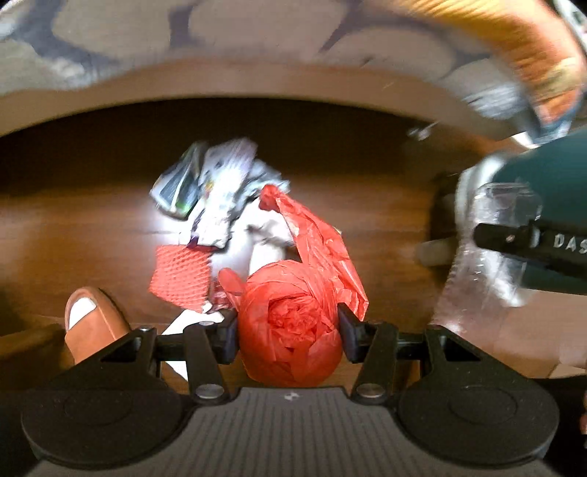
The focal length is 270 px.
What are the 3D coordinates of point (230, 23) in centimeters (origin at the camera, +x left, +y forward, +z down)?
(4.4, 14.4, -15.7)

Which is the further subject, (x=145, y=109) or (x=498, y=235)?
(x=145, y=109)

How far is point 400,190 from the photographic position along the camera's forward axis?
48.7 cm

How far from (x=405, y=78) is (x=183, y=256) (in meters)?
0.37

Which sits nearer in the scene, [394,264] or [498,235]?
[498,235]

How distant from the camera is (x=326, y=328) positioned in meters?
0.13

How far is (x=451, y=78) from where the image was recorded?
8.38 inches

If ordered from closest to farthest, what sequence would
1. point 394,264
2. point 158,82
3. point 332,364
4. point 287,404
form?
point 287,404 < point 332,364 < point 158,82 < point 394,264

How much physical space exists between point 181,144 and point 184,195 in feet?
0.30

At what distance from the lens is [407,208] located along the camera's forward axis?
48.9 centimetres

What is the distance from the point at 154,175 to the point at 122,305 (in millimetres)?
216

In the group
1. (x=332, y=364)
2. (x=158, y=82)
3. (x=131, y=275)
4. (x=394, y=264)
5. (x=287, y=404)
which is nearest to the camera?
(x=287, y=404)

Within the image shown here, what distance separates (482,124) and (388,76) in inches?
7.24

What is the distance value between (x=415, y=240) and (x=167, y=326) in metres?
0.46

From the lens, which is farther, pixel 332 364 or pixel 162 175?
pixel 162 175

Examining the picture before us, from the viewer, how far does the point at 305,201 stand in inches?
17.51

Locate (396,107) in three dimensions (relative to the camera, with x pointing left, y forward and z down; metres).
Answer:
(-0.131, 0.297, -0.173)

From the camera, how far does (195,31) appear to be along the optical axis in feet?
0.48

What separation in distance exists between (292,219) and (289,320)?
0.08 metres

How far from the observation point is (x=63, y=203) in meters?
0.35

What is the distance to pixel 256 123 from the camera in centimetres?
43.2

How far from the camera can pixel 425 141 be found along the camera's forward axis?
511mm

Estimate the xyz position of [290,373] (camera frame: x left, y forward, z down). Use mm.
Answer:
(1, 119, 60)
